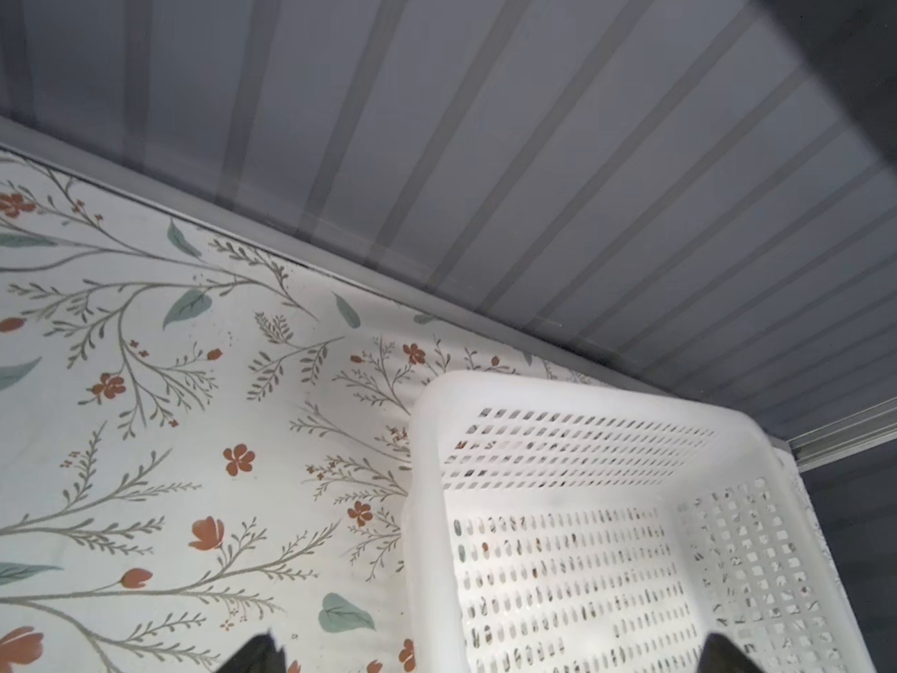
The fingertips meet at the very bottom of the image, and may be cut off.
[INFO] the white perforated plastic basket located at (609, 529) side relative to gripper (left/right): Right
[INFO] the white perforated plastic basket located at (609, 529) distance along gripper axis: 24.1 cm
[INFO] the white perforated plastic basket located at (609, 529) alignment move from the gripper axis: 10.4 cm to the right; 18.7 cm down
